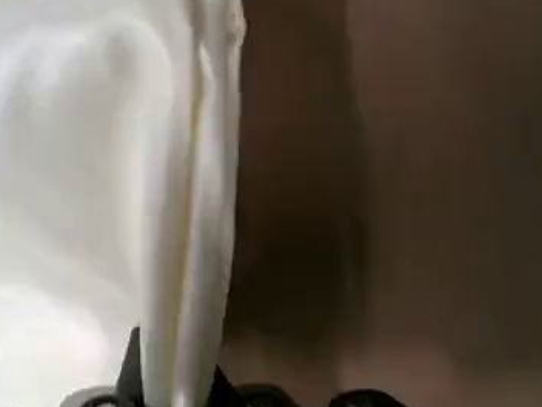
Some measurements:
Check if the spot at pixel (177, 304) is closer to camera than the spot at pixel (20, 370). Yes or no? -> Yes
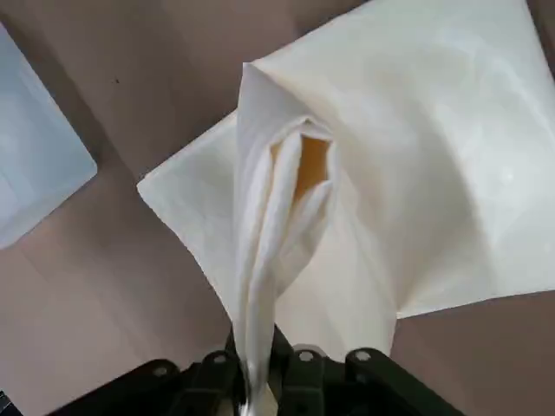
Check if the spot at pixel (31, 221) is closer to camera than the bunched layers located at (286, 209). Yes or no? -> No
